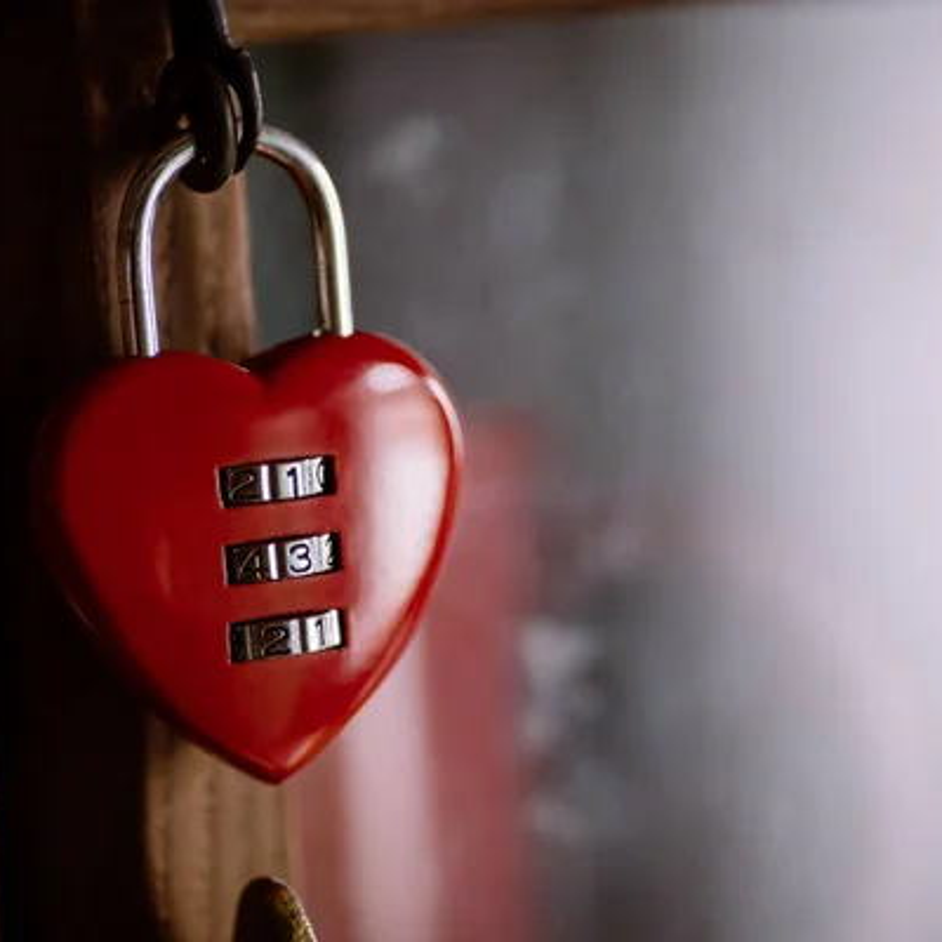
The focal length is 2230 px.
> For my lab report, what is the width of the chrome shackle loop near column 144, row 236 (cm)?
2.3 cm
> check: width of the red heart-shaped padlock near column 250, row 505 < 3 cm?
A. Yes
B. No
B
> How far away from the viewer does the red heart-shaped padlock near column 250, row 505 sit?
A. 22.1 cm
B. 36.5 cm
A
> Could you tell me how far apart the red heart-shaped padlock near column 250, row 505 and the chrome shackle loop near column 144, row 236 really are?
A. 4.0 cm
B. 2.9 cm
B
